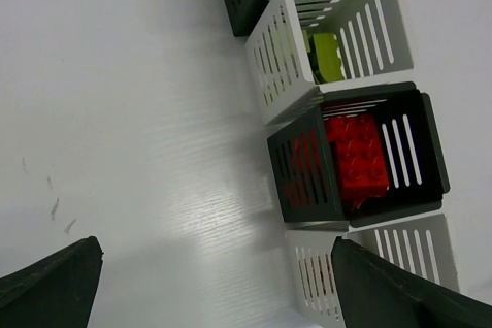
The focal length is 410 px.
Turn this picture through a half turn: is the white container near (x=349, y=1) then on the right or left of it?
left
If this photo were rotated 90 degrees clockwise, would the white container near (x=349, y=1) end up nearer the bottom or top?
bottom
